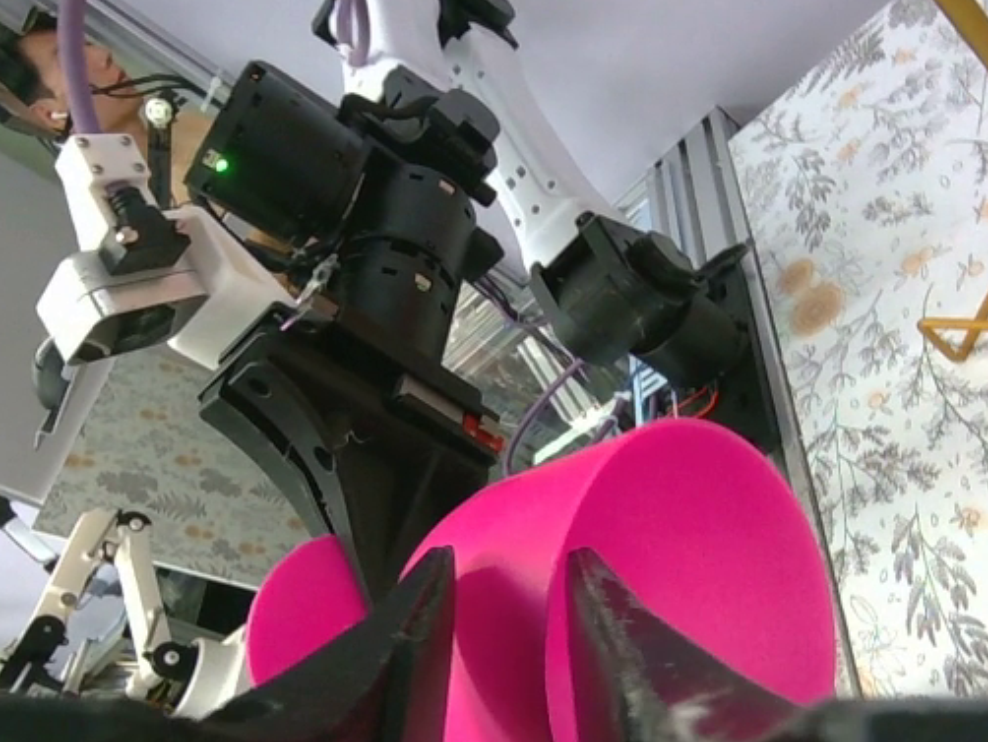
Input: I need the distance from the fingertips to the floral cloth at pixel x=975, y=481.
Output: 12.7 inches
